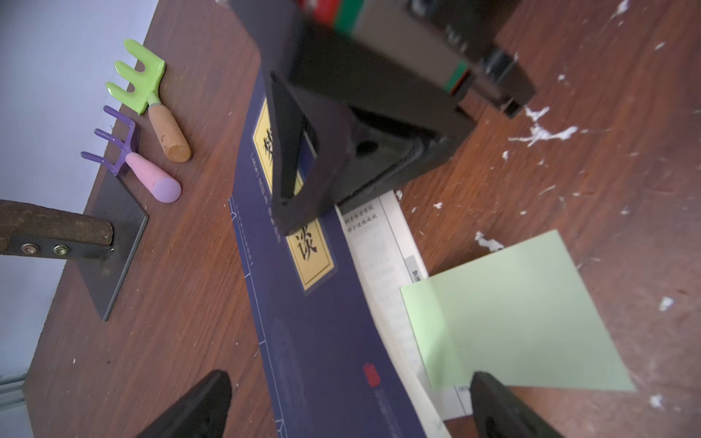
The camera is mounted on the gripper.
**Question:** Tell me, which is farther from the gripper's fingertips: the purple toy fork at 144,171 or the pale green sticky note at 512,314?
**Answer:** purple toy fork

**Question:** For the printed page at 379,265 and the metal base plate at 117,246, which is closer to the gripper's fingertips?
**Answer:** printed page

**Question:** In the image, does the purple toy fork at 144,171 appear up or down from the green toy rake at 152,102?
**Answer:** down

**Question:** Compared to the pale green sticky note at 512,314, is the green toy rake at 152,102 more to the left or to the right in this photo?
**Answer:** left

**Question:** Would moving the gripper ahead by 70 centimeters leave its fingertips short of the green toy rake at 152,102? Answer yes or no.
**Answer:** No

